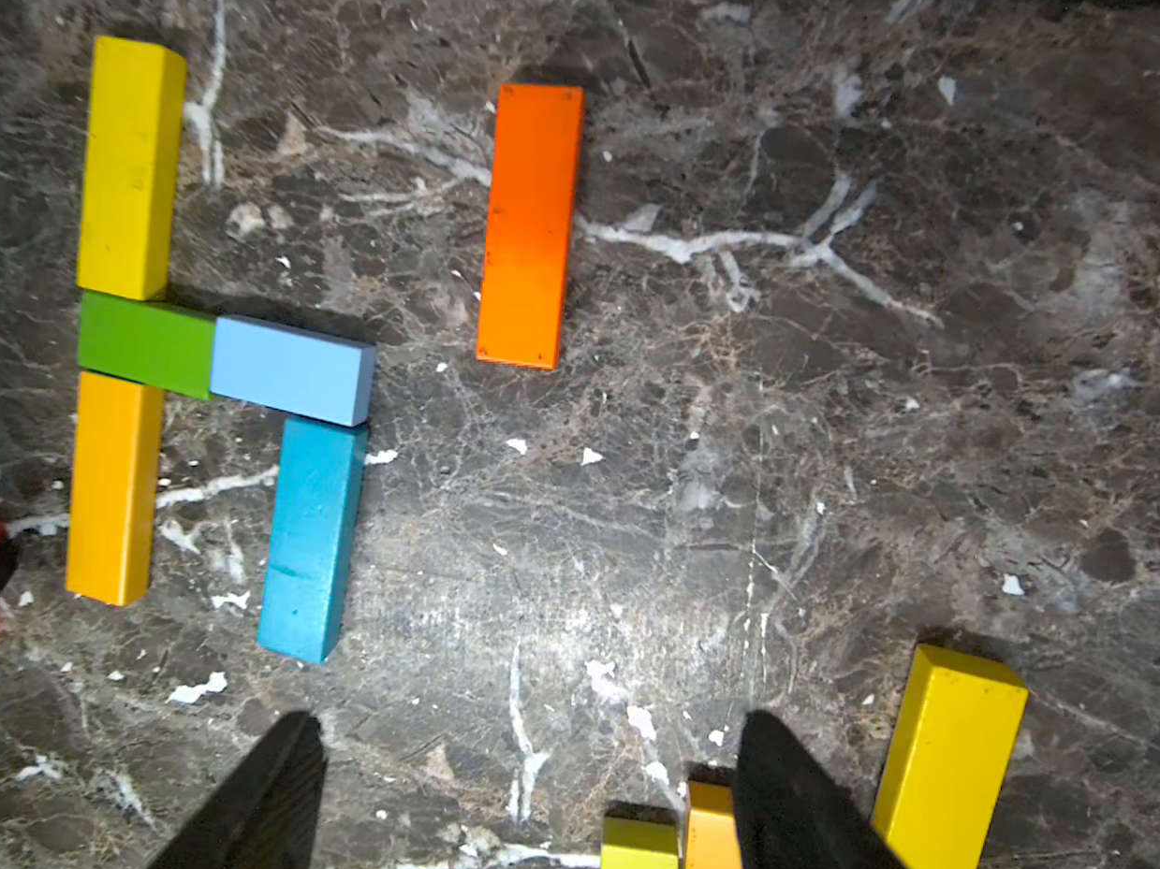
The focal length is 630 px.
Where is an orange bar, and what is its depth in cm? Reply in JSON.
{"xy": [528, 225], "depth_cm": 22.0}
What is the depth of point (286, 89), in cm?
24.4
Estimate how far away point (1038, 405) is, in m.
0.210
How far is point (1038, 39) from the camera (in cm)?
19.8
